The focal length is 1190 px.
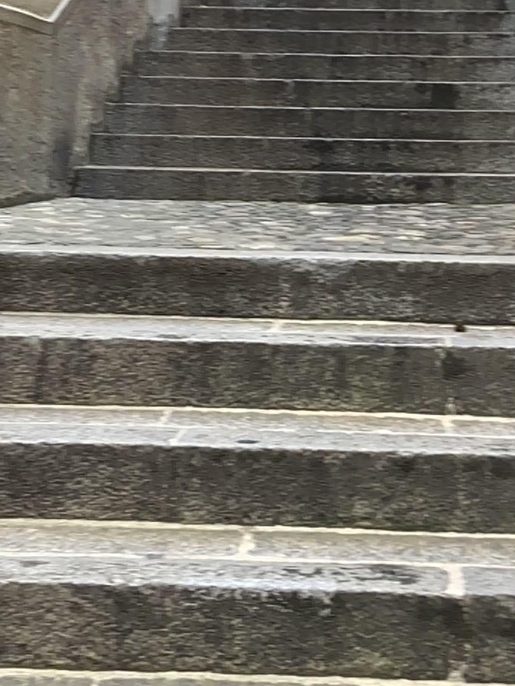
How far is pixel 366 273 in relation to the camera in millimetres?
2923

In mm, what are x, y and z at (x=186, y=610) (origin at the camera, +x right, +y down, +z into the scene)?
(-119, 454, 2096)

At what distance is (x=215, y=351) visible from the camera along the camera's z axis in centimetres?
266

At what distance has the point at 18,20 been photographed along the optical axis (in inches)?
182

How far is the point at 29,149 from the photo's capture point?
4.84 meters

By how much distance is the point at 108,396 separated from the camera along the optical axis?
8.57ft

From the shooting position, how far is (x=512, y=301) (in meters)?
2.81

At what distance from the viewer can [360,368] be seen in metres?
2.62

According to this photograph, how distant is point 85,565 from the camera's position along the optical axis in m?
2.18

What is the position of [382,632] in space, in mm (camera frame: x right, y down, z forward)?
(214, 489, 2056)

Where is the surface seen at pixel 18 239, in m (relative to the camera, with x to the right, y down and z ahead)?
(-0.61, -0.27, 3.07)

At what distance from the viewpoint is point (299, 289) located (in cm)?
288
